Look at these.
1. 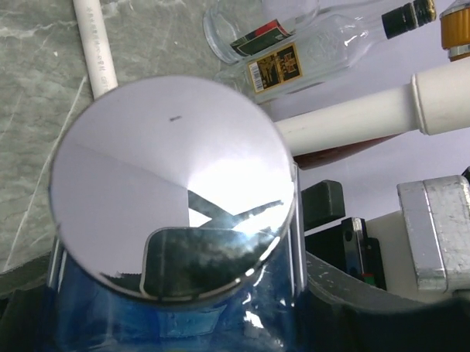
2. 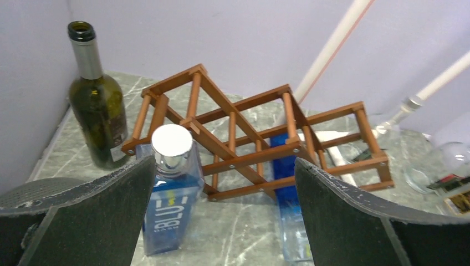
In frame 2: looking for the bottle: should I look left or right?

left

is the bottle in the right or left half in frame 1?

right

